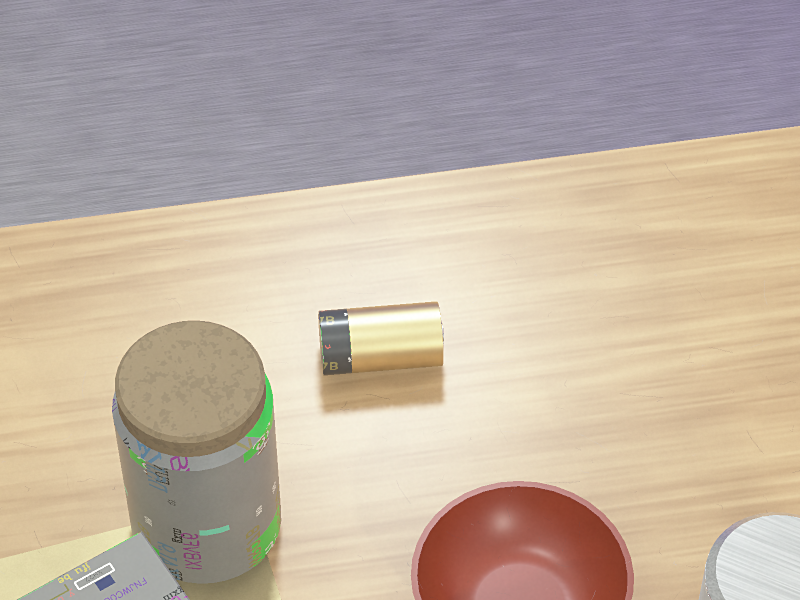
<question>Tell me the distance from the viewpoint to point <190, 535>. In meters, please.</question>
<answer>1.110</answer>
<question>Give me the depth of the battery at <381, 338>. In meters, please.</question>
<answer>1.203</answer>
<question>How much is the distance from point <190, 535> to point <164, 579> in meters?</question>
<answer>0.140</answer>
<question>Which of these two is further from the camera: point <228, 310>, the jar at <198, 449>?</question>
<answer>point <228, 310></answer>
<question>Okay, how far behind point <797, 537> does point <228, 1> sit in meters?</question>
<answer>1.583</answer>
<question>Point <164, 579> and point <533, 541>: which is further from the camera?</question>
<answer>point <533, 541></answer>
<question>Give the 3D distance separating the jar at <198, 449> and point <594, 544>. In meters, please.</question>
<answer>0.207</answer>
